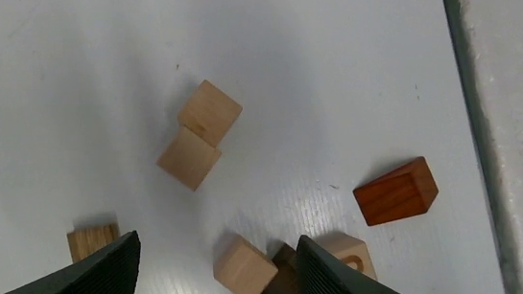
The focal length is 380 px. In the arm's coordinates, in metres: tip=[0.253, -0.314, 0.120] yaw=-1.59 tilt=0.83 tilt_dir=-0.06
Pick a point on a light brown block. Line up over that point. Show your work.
Light brown block: pixel (92, 241)
Going straight down, the gripper lands at: (216, 216)
Error right in the image ≈ -0.081 m
Error up in the image ≈ -0.016 m
Image right, in the arm's axes = (cos(yaw), sin(yaw)) = (cos(-1.59), sin(-1.59)) = (-0.019, -1.000)
Image up, in the arm's axes = (-sin(yaw), cos(yaw)) = (1.000, -0.019)
Move = error right × image right + error up × image up = -0.081 × (-0.019, -1.000) + (-0.016) × (1.000, -0.019) = (-0.014, 0.081) m
Goal = tip + move = (0.253, -0.314) + (-0.014, 0.081) = (0.239, -0.233) m
Distance to move = √((-0.014)² + 0.081²) = 0.082 m
Already lined up (within 0.02 m)? 0.082 ≥ 0.02, so no
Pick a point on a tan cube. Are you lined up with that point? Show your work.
Tan cube: pixel (244, 267)
Going straight down, the gripper lands at: (216, 216)
Error right in the image ≈ 0.018 m
Error up in the image ≈ -0.030 m
Image right, in the arm's axes = (cos(yaw), sin(yaw)) = (cos(-1.59), sin(-1.59)) = (-0.019, -1.000)
Image up, in the arm's axes = (-sin(yaw), cos(yaw)) = (1.000, -0.019)
Move = error right × image right + error up × image up = 0.018 × (-0.019, -1.000) + (-0.030) × (1.000, -0.019) = (-0.030, -0.017) m
Goal = tip + move = (0.253, -0.314) + (-0.030, -0.017) = (0.223, -0.331) m
Distance to move = √((-0.030)² + (-0.017)²) = 0.034 m
Lined up (within 0.02 m)? 0.034 ≥ 0.02, so no
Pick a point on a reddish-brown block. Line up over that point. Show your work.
Reddish-brown block: pixel (394, 192)
Going straight down, the gripper lands at: (216, 216)
Error right in the image ≈ 0.120 m
Error up in the image ≈ 0.018 m
Image right, in the arm's axes = (cos(yaw), sin(yaw)) = (cos(-1.59), sin(-1.59)) = (-0.019, -1.000)
Image up, in the arm's axes = (-sin(yaw), cos(yaw)) = (1.000, -0.019)
Move = error right × image right + error up × image up = 0.120 × (-0.019, -1.000) + 0.018 × (1.000, -0.019) = (0.016, -0.120) m
Goal = tip + move = (0.253, -0.314) + (0.016, -0.120) = (0.269, -0.434) m
Distance to move = √(0.016² + (-0.120)²) = 0.121 m
Already lined up (within 0.02 m)? 0.121 ≥ 0.02, so no
